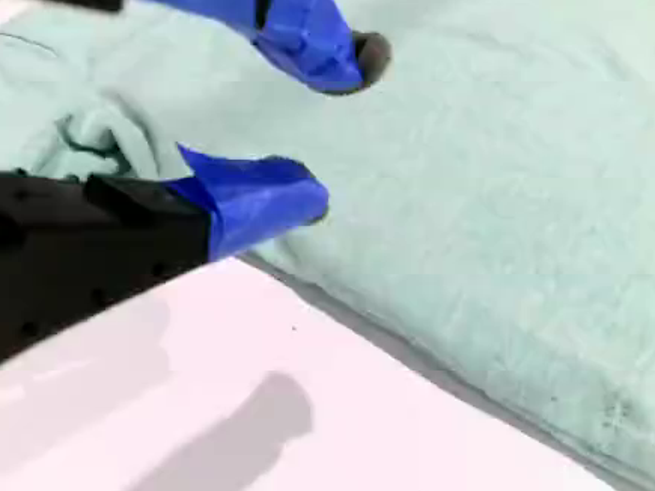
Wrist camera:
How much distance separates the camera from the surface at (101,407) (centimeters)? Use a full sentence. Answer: Relative to the camera, the surface at (101,407) sits at a depth of 12 cm.
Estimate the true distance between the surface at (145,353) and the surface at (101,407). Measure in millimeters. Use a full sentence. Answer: Taking depth into account, the surface at (145,353) and the surface at (101,407) are 14 mm apart.
